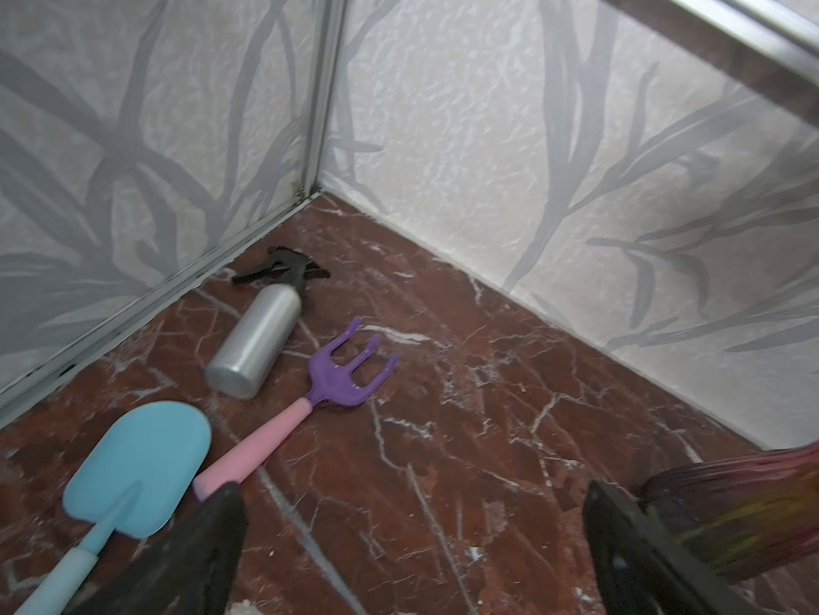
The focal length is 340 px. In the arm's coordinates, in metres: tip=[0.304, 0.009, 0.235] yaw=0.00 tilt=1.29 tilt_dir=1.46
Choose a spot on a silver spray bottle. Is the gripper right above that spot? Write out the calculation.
Silver spray bottle: at (239, 368)
Going straight down, the gripper lands at: (294, 610)
Offset right in the picture: about -0.088 m
Offset up in the picture: about 0.144 m
Picture right, in the arm's axes = (cos(yaw), sin(yaw)) = (cos(0.00), sin(0.00)) = (1.000, 0.000)
Picture up, in the arm's axes = (-sin(yaw), cos(yaw)) = (0.000, 1.000)
Move = offset right * picture right + offset up * picture up = -0.088 * (1.000, 0.000) + 0.144 * (0.000, 1.000) = (-0.088, 0.144) m
New position = tip + move = (0.304, 0.009) + (-0.088, 0.144) = (0.216, 0.153) m
Length of the move = sqrt((-0.088)^2 + 0.144^2) = 0.169 m
Lined up (within 0.02 m)? 0.169 >= 0.02, so no
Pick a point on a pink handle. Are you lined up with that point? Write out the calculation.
Pink handle: at (242, 459)
Going straight down, the gripper lands at: (294, 610)
Offset right in the picture: about -0.064 m
Offset up in the picture: about 0.082 m
Picture right, in the arm's axes = (cos(yaw), sin(yaw)) = (cos(0.00), sin(0.00)) = (1.000, 0.000)
Picture up, in the arm's axes = (-sin(yaw), cos(yaw)) = (0.000, 1.000)
Move = offset right * picture right + offset up * picture up = -0.064 * (1.000, 0.000) + 0.082 * (0.000, 1.000) = (-0.064, 0.082) m
New position = tip + move = (0.304, 0.009) + (-0.064, 0.082) = (0.240, 0.091) m
Length of the move = sqrt((-0.064)^2 + 0.082^2) = 0.104 m
Lined up (within 0.02 m)? 0.104 >= 0.02, so no
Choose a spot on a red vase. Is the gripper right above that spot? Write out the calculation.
Red vase: at (761, 509)
Going straight down, the gripper lands at: (294, 610)
Offset right in the picture: about 0.387 m
Offset up in the picture: about 0.072 m
Picture right, in the arm's axes = (cos(yaw), sin(yaw)) = (cos(0.00), sin(0.00)) = (1.000, 0.000)
Picture up, in the arm's axes = (-sin(yaw), cos(yaw)) = (0.000, 1.000)
Move = offset right * picture right + offset up * picture up = 0.387 * (1.000, 0.000) + 0.072 * (0.000, 1.000) = (0.387, 0.072) m
New position = tip + move = (0.304, 0.009) + (0.387, 0.072) = (0.691, 0.081) m
Length of the move = sqrt(0.387^2 + 0.072^2) = 0.394 m
Lined up (within 0.02 m)? 0.394 >= 0.02, so no
